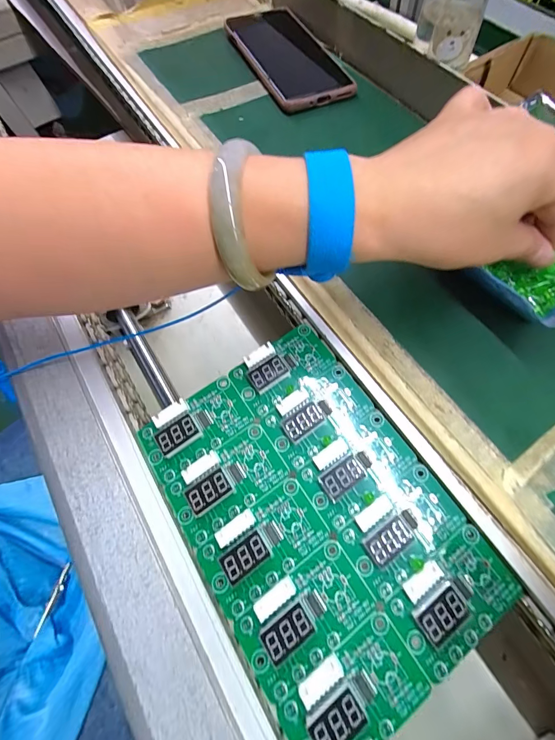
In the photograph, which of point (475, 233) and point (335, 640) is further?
point (335, 640)

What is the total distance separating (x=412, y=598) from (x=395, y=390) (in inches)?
3.98

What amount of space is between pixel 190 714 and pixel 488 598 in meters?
0.142

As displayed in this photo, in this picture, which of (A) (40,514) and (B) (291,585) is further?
(A) (40,514)

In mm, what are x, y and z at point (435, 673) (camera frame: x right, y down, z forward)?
(73, 135, 175)

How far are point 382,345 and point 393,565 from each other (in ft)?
0.376

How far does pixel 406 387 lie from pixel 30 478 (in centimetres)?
37.3

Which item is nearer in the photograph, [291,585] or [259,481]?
[291,585]

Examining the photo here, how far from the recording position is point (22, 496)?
14.47 inches

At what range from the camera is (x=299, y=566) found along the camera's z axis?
194 mm

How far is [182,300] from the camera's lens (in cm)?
37.9

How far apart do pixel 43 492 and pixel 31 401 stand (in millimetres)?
190

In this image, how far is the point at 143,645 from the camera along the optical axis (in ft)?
0.591

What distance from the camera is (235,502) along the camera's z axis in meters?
0.207

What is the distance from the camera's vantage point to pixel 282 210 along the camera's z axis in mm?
142

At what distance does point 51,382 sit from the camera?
0.755 ft

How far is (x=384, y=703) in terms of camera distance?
174 mm

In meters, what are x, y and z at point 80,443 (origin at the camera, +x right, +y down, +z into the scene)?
(-0.107, 0.038, 0.214)

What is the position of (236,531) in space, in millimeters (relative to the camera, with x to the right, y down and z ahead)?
(-19, 81, 198)

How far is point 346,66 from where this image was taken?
13.21 inches

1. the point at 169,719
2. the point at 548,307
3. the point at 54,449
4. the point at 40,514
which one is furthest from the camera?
the point at 40,514

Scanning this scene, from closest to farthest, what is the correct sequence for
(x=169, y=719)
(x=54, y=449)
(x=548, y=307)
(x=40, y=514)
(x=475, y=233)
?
(x=475, y=233)
(x=169, y=719)
(x=548, y=307)
(x=54, y=449)
(x=40, y=514)

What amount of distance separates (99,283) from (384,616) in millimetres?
210
